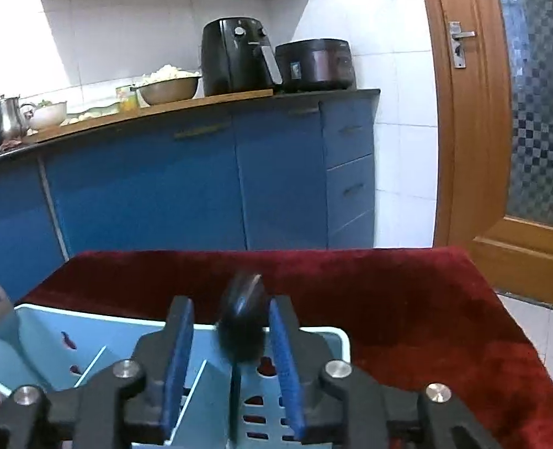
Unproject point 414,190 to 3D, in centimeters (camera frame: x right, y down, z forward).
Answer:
(59.5, -14.1, 136.1)

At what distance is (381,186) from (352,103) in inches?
16.28

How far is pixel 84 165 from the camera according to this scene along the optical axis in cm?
57.1

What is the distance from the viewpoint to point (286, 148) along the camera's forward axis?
990 mm

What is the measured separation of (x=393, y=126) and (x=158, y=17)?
1.04m

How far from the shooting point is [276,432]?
0.17 m

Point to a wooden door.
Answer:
[526,69]

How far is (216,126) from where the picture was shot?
2.573ft

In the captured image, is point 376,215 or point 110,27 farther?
point 376,215

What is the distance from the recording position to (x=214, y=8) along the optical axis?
1242 mm

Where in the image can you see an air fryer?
(237, 58)

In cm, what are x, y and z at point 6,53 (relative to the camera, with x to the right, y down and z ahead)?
(-82.8, -54.9, 70.9)

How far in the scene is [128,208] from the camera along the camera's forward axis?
26.06 inches

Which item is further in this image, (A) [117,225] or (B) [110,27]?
(B) [110,27]

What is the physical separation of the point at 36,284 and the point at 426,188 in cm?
137.7

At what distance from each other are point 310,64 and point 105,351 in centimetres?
124.9

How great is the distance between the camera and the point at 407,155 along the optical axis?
1329mm

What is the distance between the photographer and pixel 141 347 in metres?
0.09

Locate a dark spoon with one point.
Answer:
(242, 323)

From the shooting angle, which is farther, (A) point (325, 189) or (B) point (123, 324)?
(A) point (325, 189)
